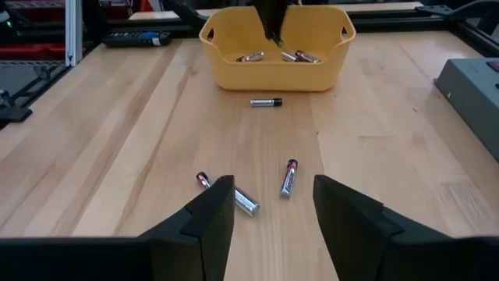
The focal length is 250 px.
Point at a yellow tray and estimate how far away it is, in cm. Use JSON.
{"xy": [232, 38], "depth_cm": 42.3}
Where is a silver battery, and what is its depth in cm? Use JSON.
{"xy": [246, 203], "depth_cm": 22.8}
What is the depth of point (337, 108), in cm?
33.2
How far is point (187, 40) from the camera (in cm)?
51.8
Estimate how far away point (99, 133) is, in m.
0.32
